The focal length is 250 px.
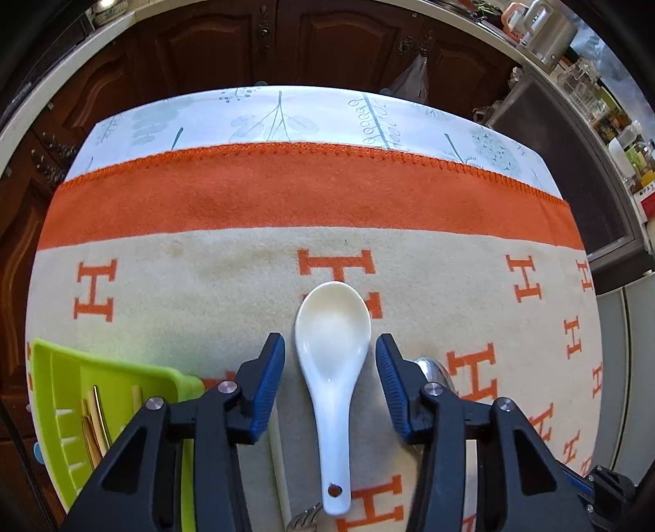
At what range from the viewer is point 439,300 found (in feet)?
0.511

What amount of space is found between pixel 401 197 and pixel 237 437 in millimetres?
178

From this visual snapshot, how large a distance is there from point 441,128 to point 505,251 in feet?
0.502

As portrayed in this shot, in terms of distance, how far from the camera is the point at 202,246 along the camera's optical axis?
0.469ft

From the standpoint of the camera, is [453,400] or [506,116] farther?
[506,116]

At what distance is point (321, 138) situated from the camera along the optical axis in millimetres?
187

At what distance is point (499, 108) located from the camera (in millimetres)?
551

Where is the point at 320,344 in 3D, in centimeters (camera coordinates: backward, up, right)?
(-13.0, -3.6, -0.3)

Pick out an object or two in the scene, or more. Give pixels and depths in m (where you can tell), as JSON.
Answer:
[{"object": "bench", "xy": [205, 295], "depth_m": 0.135}, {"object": "white ceramic spoon", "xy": [333, 368], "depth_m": 0.127}, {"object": "green tray", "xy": [62, 393]}]

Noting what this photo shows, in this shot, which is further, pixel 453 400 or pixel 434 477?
pixel 453 400

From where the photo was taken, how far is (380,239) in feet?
0.531

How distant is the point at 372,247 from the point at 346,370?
78mm

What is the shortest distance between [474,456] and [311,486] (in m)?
0.120

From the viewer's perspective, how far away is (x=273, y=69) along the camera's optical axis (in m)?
0.488

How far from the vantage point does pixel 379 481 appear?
0.116 metres

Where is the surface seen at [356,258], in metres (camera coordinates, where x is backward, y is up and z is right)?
(-0.155, 0.012, 0.019)

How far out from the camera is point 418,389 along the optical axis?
0.078 m

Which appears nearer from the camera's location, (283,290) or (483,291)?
(283,290)
